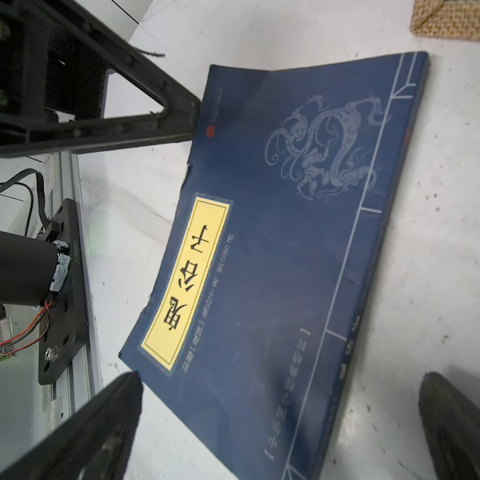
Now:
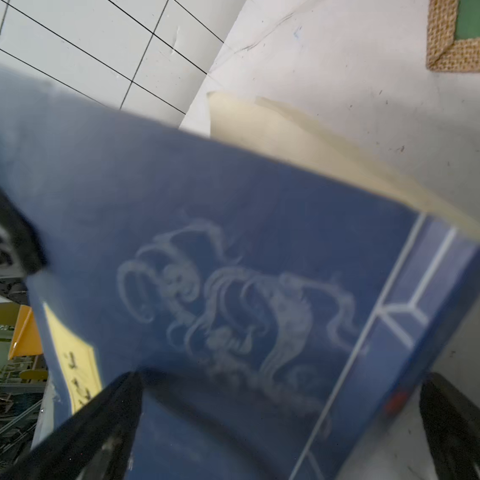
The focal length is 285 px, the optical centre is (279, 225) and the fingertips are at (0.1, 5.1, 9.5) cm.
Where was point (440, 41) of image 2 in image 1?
[429, 0]
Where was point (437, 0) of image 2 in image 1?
out of view
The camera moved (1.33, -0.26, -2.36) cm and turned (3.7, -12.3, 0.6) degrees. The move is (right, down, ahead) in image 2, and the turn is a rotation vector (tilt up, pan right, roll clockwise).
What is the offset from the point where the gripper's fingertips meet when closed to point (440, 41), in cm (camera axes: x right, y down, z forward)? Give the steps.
Match in image 1: (429, 0)
Lens distortion: small
Corrected for the turn = (429, 0) rotated by (-3.7, 12.3, -0.6) degrees = (505, -4)
Parallax in x = 505 - 440 = 65 px
Pixels from centre = 505 - 279 = 226 px
Depth = (focal length * move right - pixels from centre * move ahead) / parallax = (285 * 1.33 - 226 * (-2.36)) / 65 = (379.05 - (-533.36)) / 65 = 912.41 / 65 = 14.0 cm
Right of the camera ≈ 7.9 cm
Down from the camera ≈ -8.4 cm
Offset = (right, down, depth) - fingertips = (7.9, -8.4, 14.0) - (0.1, 5.1, 9.5) = (7.8, -13.5, 4.5) cm
Between the fingers? no
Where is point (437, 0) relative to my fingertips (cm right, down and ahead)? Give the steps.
Match in image 1: out of view, so can't triangulate
Depth by eye ≈ 12.8 cm
Right of the camera ≈ 7.1 cm
Down from the camera ≈ -9.4 cm
Offset = (right, down, depth) - fingertips = (7.1, -9.4, 12.8) - (0.1, 5.1, 9.5) = (7.0, -14.5, 3.3) cm
Between the fingers? no
